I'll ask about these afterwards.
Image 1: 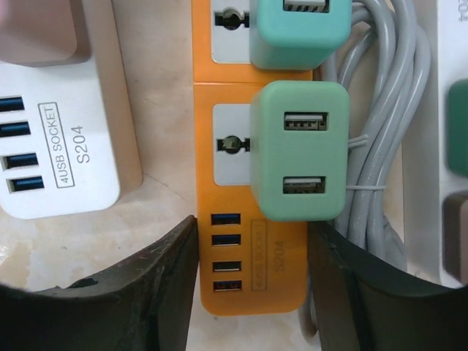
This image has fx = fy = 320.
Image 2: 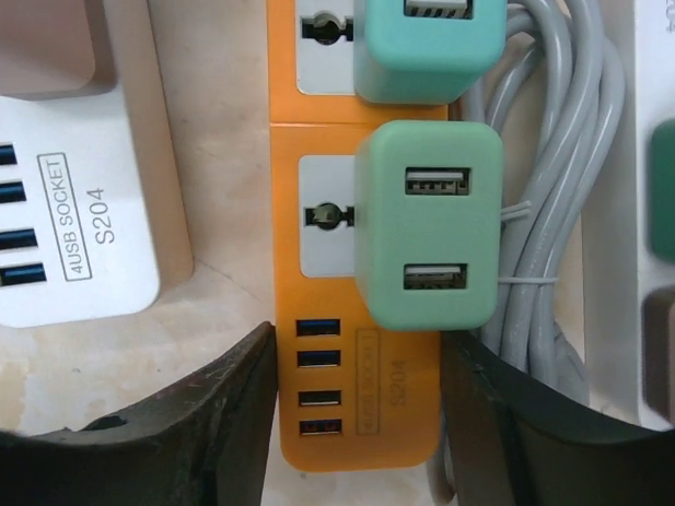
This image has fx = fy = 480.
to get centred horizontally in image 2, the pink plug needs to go right.
